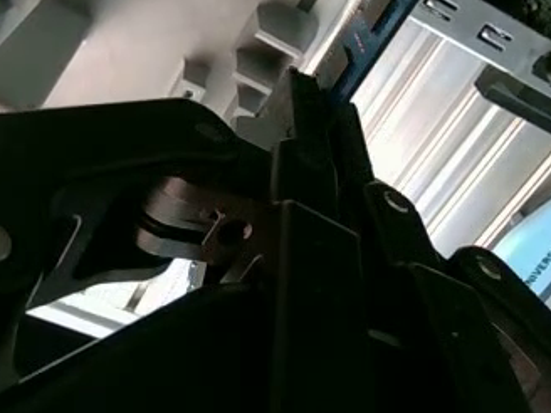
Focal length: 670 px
What's the depth of the spot at (175, 289) in this frame? Answer in a sentence. Answer: The camera sees the spot at (175, 289) at a depth of 497 millimeters.
When you look at this picture and think about how far things are from the camera, which would you say is nearer, the spot at (17, 235) or the spot at (173, 46)? Answer in a sentence. Answer: For the spot at (17, 235) versus the spot at (173, 46), closer to the camera is the spot at (17, 235).
Quick one: the spot at (550, 32) nearer the lens than the spot at (167, 99)? Yes or no? Answer: No.
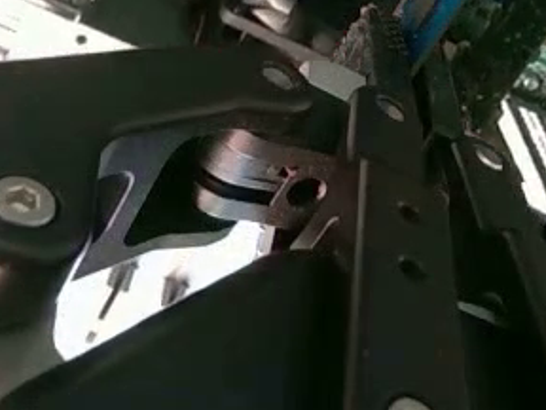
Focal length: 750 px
What's the depth of the spot at (510, 137) in this frame? Answer in a sentence. Answer: The camera sees the spot at (510, 137) at a depth of 358 millimeters.
When you look at this picture and think about how far things are from the camera, which would you say is nearer, the spot at (209, 90) or the spot at (33, 0)? Answer in a sentence. Answer: For the spot at (209, 90) versus the spot at (33, 0), closer to the camera is the spot at (209, 90).
Quick one: the spot at (122, 405) nearer the lens than the spot at (200, 162)? Yes or no? Answer: Yes.
